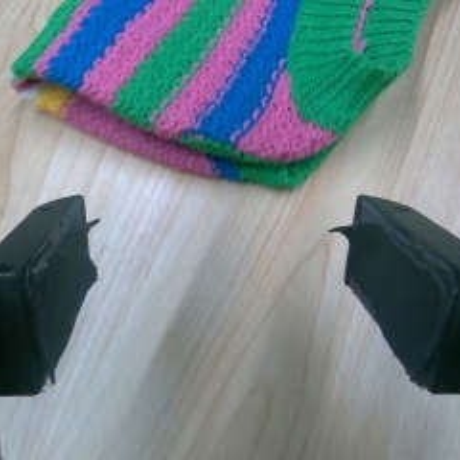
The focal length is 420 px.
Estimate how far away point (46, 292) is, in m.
0.08
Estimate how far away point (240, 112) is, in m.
0.14
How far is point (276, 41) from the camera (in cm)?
15.8
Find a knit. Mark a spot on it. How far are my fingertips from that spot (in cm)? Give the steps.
Where the fingertips would meet: at (227, 237), depth ~ 11.2 cm
Knit: at (225, 87), depth ~ 15.0 cm
Forward = object depth - fingertip depth = 15.0 - 11.2 = 3.8 cm
Right of the fingertips ~ 0.3 cm
Down from the fingertips ~ -5.4 cm
Distance = sqrt(forward**2 + right**2 + down**2) = sqrt(3.8**2 + 0.3**2 + (-5.4)**2) = 6.6 cm
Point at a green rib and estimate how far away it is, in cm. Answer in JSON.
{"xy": [146, 92], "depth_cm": 15.1}
